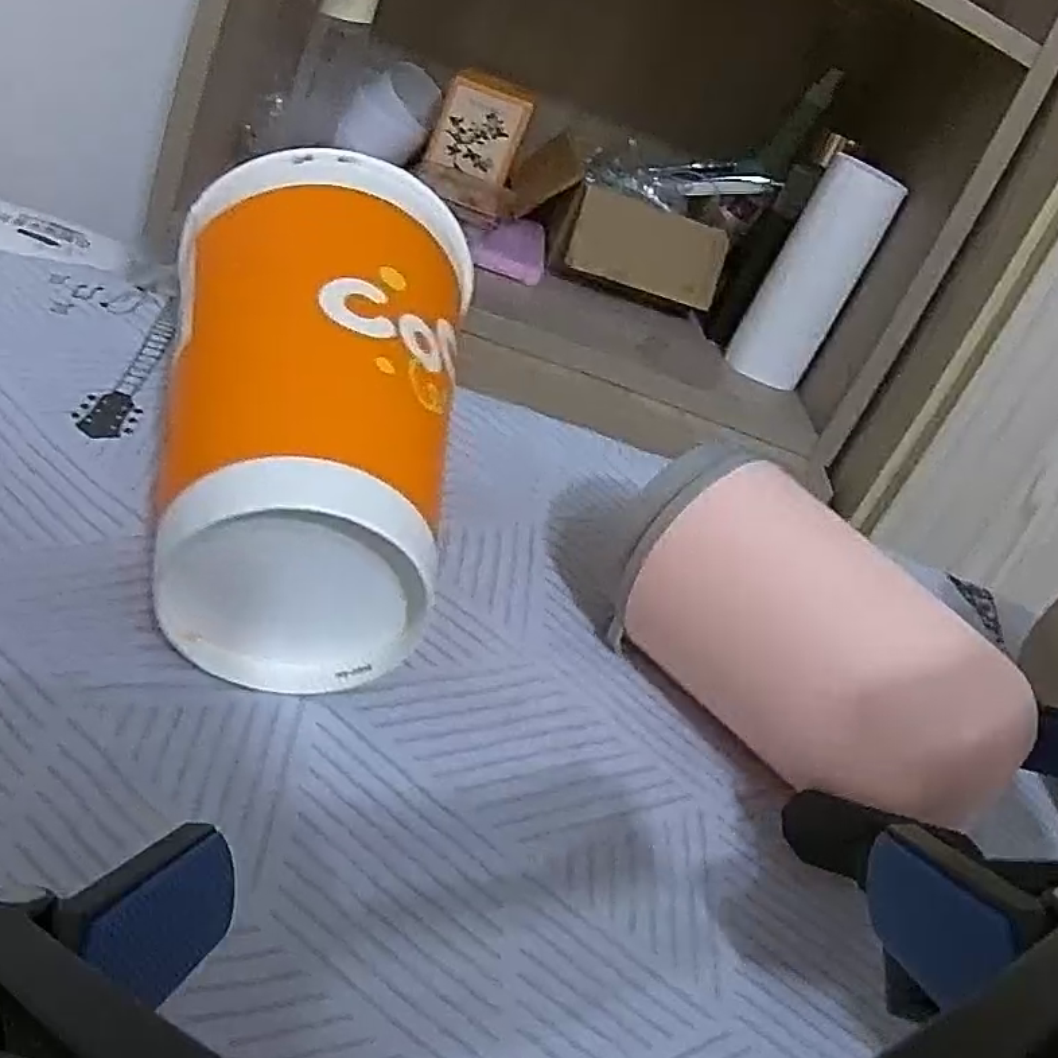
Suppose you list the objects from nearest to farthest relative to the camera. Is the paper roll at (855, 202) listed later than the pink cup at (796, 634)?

yes

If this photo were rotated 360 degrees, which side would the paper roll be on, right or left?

right

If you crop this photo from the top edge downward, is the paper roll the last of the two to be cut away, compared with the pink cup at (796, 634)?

no

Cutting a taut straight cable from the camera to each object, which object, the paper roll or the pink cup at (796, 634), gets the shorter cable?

the pink cup

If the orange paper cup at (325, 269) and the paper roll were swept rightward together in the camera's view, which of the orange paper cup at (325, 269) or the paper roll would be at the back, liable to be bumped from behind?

the orange paper cup

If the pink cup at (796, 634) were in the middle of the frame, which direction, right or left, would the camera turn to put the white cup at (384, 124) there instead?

left

